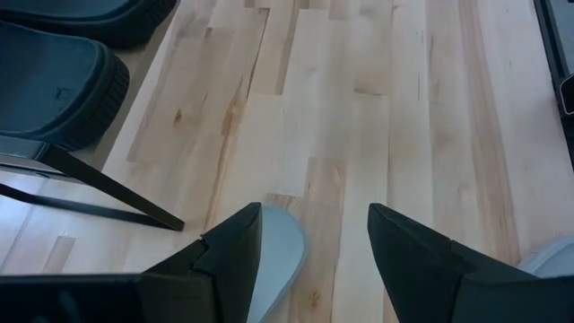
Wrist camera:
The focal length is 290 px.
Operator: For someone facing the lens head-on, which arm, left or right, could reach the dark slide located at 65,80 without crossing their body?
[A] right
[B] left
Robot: [A]
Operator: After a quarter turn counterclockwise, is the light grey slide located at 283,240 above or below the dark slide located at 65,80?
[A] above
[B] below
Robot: [A]
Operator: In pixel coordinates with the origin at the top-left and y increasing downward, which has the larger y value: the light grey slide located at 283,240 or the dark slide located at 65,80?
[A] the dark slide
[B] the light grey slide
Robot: [B]
